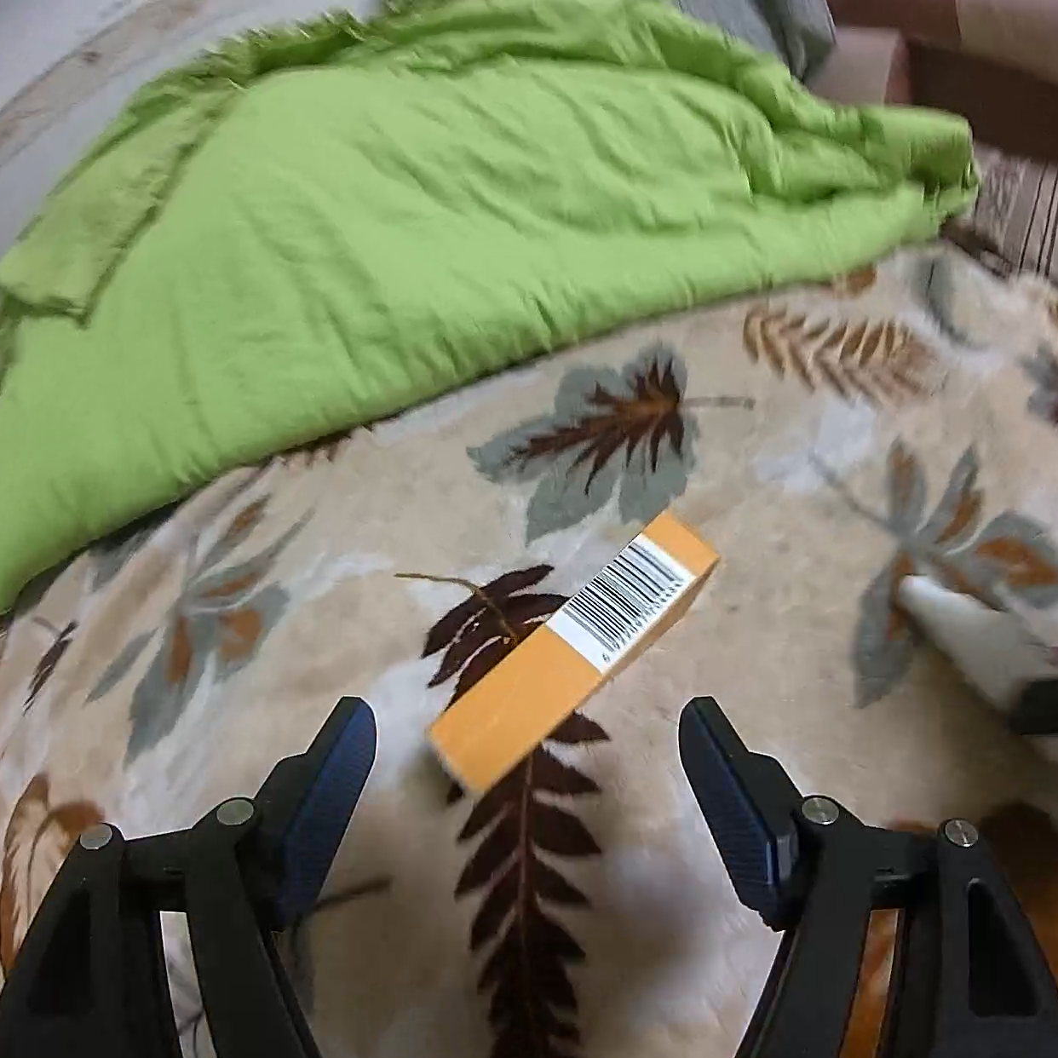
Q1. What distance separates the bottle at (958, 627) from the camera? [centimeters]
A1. It's roughly 15.1 cm from the lens.

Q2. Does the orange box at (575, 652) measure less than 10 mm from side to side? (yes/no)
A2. No

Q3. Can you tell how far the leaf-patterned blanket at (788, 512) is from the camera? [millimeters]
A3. 212 mm from the camera.

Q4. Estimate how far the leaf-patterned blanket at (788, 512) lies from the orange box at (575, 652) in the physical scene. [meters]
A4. That's roughly 0.134 m.

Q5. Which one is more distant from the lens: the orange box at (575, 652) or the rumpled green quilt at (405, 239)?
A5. The rumpled green quilt, by depth.

